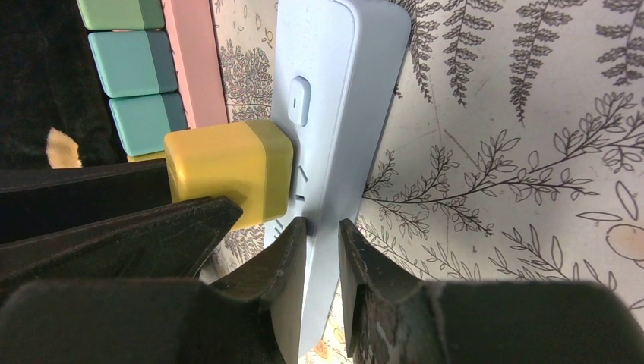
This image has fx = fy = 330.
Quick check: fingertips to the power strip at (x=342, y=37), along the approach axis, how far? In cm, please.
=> 1.4 centimetres
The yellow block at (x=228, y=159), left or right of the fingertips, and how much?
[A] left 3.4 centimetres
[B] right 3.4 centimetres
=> A
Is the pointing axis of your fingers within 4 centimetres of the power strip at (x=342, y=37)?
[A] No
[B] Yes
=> A
